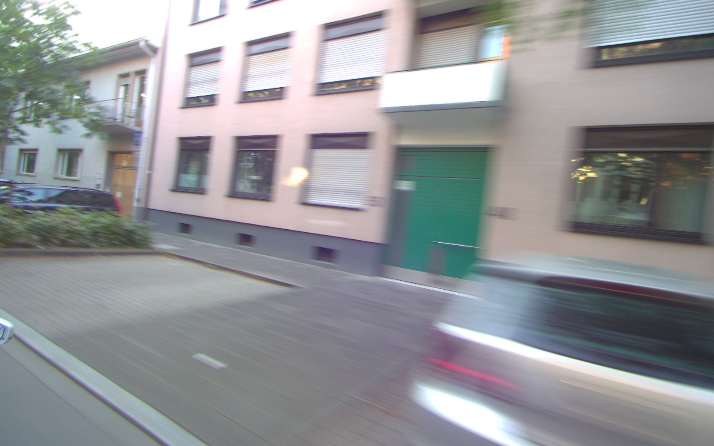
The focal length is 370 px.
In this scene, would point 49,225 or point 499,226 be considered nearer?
point 499,226

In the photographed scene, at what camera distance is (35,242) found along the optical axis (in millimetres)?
7795

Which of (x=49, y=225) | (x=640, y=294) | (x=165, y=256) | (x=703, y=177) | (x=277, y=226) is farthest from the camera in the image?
(x=277, y=226)

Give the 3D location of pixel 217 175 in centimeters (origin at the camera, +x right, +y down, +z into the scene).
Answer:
(-478, -188, 1244)

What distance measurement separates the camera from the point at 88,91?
853 cm

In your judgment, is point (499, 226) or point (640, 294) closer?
point (640, 294)

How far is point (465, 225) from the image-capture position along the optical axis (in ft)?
27.4

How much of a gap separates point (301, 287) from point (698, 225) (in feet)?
23.8

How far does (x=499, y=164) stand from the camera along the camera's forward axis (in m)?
7.69

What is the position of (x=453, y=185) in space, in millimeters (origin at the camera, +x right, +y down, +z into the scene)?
(2202, -1069, 8517)

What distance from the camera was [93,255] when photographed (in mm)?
8432

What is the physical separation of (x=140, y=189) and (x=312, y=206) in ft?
29.4

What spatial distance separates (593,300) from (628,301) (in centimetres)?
14

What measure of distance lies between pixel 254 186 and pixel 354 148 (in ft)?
16.6

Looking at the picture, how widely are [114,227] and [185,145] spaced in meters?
5.22

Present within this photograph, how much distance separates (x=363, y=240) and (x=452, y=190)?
249 cm

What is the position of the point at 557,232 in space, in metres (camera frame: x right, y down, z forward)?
(3.84, -0.01, 7.10)

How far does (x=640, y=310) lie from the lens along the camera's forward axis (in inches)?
65.7

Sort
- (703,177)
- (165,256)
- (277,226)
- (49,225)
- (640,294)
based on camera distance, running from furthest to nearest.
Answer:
(277,226) → (165,256) → (49,225) → (703,177) → (640,294)

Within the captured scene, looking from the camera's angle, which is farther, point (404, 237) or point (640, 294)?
point (404, 237)

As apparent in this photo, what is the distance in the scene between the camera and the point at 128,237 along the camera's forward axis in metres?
9.76

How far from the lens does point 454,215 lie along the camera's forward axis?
27.8 ft

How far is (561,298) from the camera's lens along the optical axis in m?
1.85
